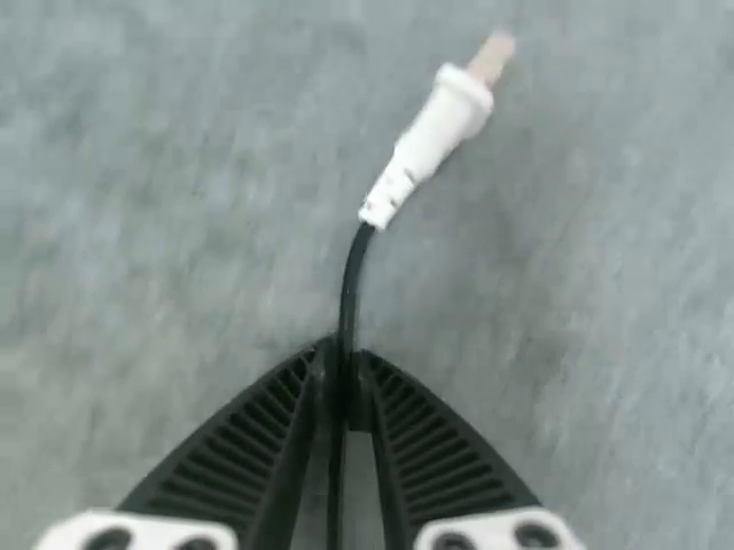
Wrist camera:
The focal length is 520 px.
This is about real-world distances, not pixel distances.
[INFO] est. distance the spot at pixel (400,519) to the spot at pixel (705,26): 15.4 cm
[INFO] Euclidean distance the spot at pixel (669,70) to the spot at pixel (346,327): 11.5 cm
[INFO] depth to the spot at pixel (669,70): 14.4 cm
[INFO] farther item, the spot at pixel (455,384) vs the spot at pixel (400,519): the spot at pixel (455,384)
[INFO] estimated depth of the spot at pixel (705,26): 14.5 cm
[INFO] 3D dist the spot at pixel (595,520) to the spot at pixel (455,384): 5.2 cm
[INFO] the spot at pixel (346,327) z distance from camera: 14.2 cm
[INFO] the spot at pixel (595,520) depth estimate: 14.2 cm
